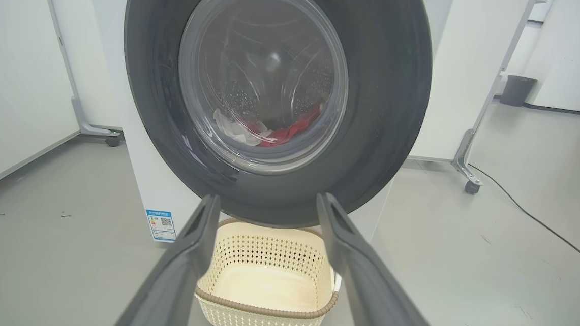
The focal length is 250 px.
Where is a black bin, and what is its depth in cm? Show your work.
Position in the image: (518, 88)
Endpoints: (513, 106), (523, 76)
Apparent span = √((523 − 513)² + (106 − 76)²) = 32 px
True span ≈ 30.3 cm
Depth = focal length × true span ÷ apparent span = 250 × 30.3 ÷ 32 = 236.7 cm
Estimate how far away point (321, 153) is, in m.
0.475
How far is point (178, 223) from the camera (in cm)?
63.4
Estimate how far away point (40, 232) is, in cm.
72.1
